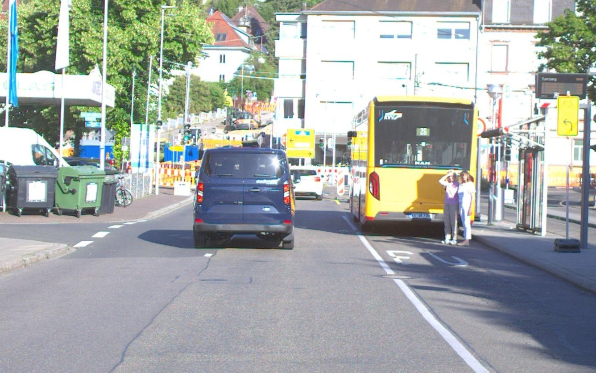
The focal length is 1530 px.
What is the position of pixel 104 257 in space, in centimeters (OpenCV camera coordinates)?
(-348, 126, 2748)

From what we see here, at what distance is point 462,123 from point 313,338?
20.7m

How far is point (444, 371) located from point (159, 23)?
65710 mm

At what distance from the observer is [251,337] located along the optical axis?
14.8m

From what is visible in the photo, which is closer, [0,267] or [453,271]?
[0,267]

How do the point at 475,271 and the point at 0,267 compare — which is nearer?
the point at 0,267

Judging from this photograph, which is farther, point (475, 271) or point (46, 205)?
point (46, 205)

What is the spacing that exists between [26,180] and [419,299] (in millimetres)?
26603

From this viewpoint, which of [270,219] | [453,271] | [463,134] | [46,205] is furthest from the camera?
[46,205]

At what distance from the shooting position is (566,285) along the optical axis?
73.4ft

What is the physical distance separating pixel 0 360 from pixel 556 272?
14035 mm

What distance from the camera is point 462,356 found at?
44.2ft

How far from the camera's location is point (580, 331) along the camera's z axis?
16.0m

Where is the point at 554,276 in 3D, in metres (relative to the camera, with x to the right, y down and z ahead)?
(4.07, 1.42, 24.17)

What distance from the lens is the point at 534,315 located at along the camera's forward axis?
58.2 ft

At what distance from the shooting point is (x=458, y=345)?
14332 millimetres

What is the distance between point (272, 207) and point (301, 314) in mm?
11821

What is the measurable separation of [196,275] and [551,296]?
5387 millimetres

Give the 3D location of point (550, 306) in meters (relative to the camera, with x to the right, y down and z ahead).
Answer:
(3.21, 1.51, 19.38)

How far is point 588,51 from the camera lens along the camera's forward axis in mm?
72803

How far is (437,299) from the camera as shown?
1947cm

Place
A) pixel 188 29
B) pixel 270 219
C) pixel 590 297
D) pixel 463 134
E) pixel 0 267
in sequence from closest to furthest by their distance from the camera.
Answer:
pixel 590 297 < pixel 0 267 < pixel 270 219 < pixel 463 134 < pixel 188 29

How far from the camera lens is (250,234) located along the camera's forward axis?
2928 centimetres
